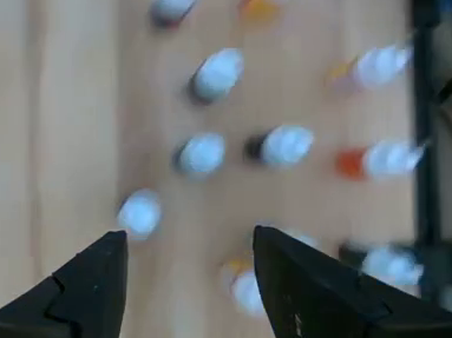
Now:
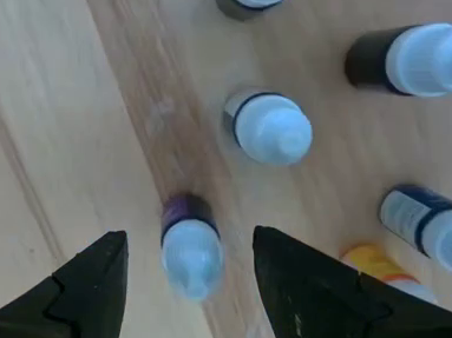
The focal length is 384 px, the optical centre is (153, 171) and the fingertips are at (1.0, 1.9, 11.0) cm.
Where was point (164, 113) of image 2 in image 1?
[136, 145]
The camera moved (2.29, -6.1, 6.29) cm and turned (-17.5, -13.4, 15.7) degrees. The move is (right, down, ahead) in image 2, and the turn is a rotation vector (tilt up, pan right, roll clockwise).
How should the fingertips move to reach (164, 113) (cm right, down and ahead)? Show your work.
In image 1: (136, 145)
Lens distortion: small
Without the rotation = (136, 145) rotated by (17.5, 13.4, -15.7) degrees = (204, 14)
Parallax in y = 14 - 113 = -99 px
Pixels from centre = 14 - 171 = -157 px
Depth = (focal length × move down - pixels from centre × move ahead) / parallax = (384 × (-6.1) - (-157) × 6.29) / (-99) = (-2342.4 - (-987.53)) / (-99) = -1354.87 / (-99) = 13.7 cm
Right of the camera = (x - centre x) × depth / focal length = (164 - 153) × 13.7 / 384 = 0.4 cm
Down from the camera = (y - centre y) × depth / focal length = (113 - 171) × 13.7 / 384 = -2.1 cm
Offset = (right, down, depth) - fingertips = (0.4, -2.1, 13.7) - (1.0, 1.9, 11.0) = (-0.6, -4.0, 2.7) cm
Between the fingers? no
